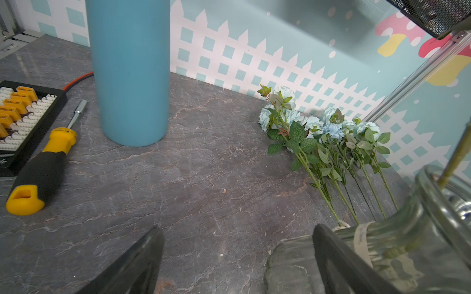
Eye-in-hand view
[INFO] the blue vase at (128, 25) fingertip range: 20 centimetres
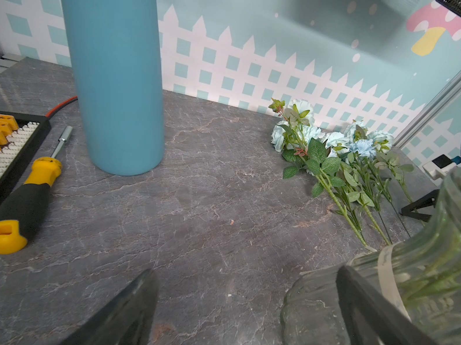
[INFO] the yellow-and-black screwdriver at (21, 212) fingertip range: 24 centimetres
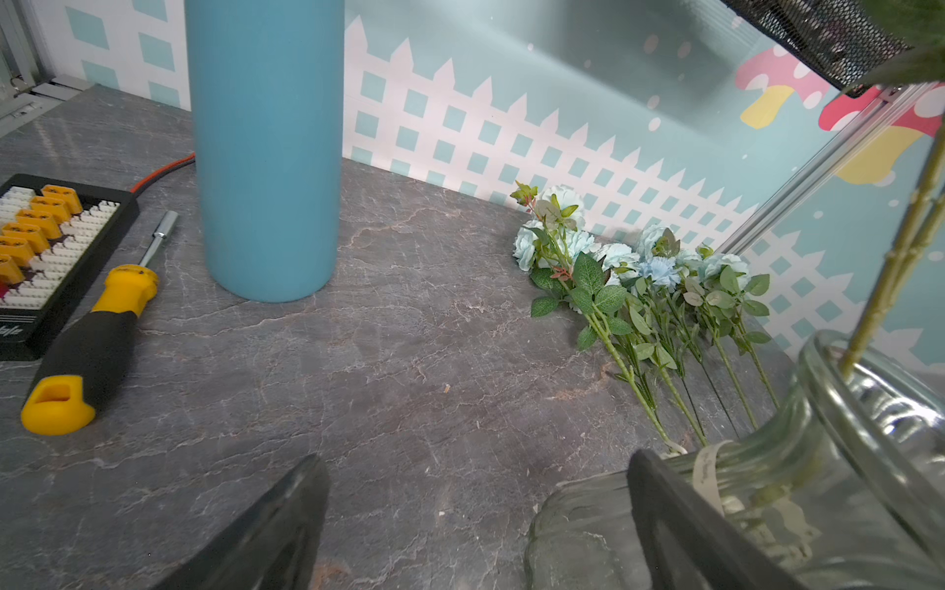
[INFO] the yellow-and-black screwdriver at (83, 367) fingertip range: 23 centimetres
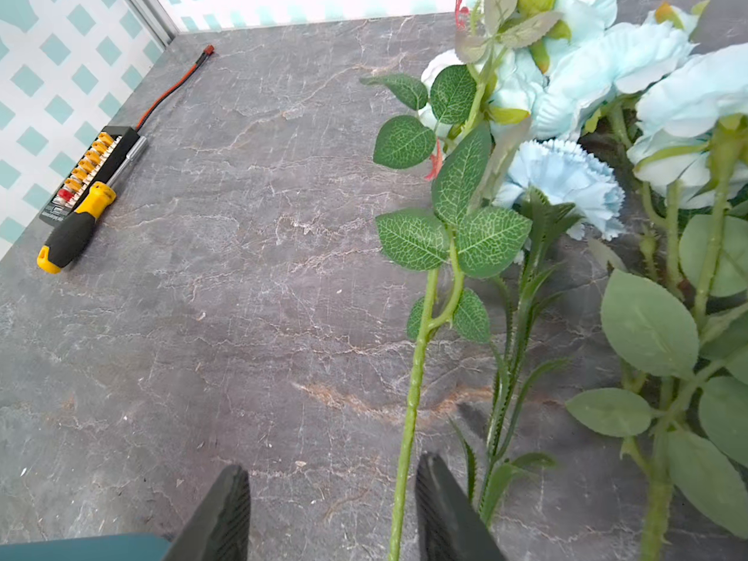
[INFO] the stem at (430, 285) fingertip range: 13 centimetres
